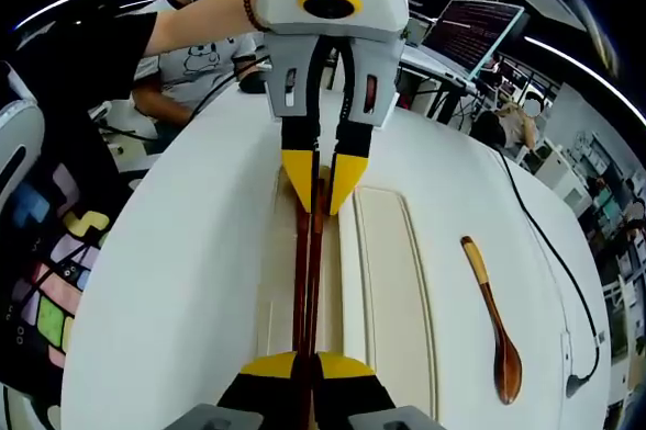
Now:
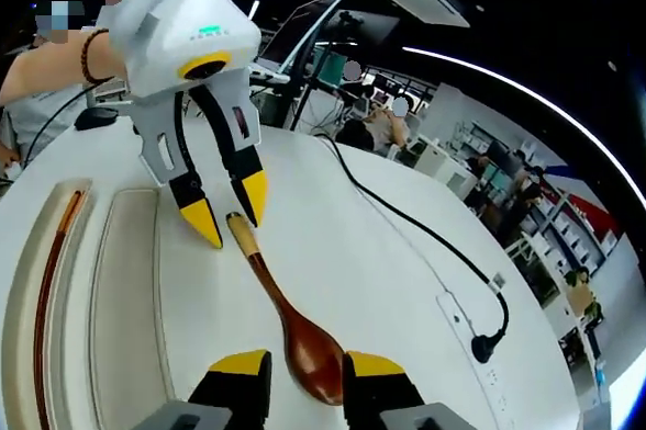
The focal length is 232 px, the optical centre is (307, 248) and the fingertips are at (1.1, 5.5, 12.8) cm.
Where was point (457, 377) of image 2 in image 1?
[548, 404]
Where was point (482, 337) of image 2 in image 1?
[575, 376]
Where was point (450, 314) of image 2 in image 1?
[565, 351]
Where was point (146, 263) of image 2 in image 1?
[410, 265]
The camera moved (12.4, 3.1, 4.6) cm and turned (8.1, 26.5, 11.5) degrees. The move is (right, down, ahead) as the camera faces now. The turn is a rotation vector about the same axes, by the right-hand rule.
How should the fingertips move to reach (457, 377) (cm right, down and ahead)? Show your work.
Same point in image 1: (548, 404)
Lens distortion: too large to triangulate
Depth by eye: about 16.7 cm
Right of the camera: about 14.8 cm
Down from the camera: about 12.8 cm
Offset = (right, down, depth) - fingertips = (14.8, 12.8, 16.7) - (1.1, 5.5, 12.8) = (13.7, 7.3, 3.9) cm
Is that point where the fingertips would close? no
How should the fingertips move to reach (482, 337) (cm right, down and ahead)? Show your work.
Same point in image 1: (575, 376)
Lens distortion: too large to triangulate
Depth by eye: about 20.0 cm
Right of the camera: about 20.5 cm
Down from the camera: about 10.4 cm
Offset = (right, down, depth) - fingertips = (20.5, 10.4, 20.0) - (1.1, 5.5, 12.8) = (19.4, 4.9, 7.2) cm
Is that point where the fingertips would close? no
